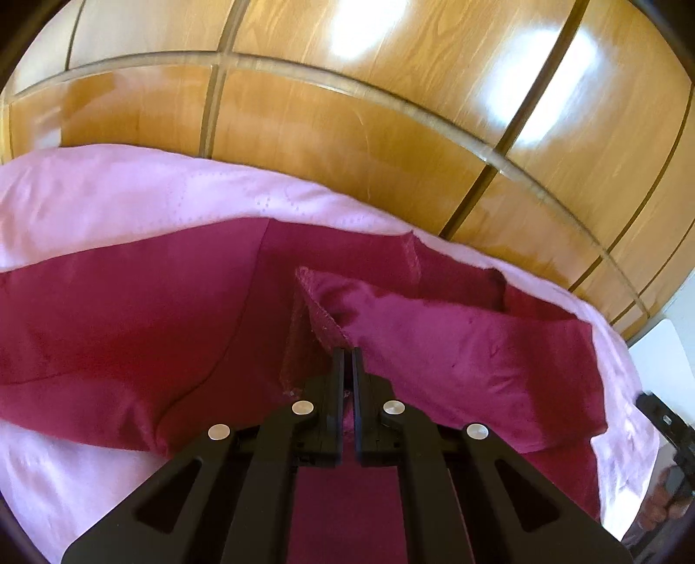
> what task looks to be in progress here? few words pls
folding a garment
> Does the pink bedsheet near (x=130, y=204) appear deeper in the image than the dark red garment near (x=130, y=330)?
Yes
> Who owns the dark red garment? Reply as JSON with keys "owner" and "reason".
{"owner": null, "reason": "can't tell who owns it from the photo"}
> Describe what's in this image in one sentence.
A dark red garment lies partly folded on a pale pink cloth in front of a glossy wood panel, with black gripper fingers reaching over it and part of another dark device and a hand at the right edge.
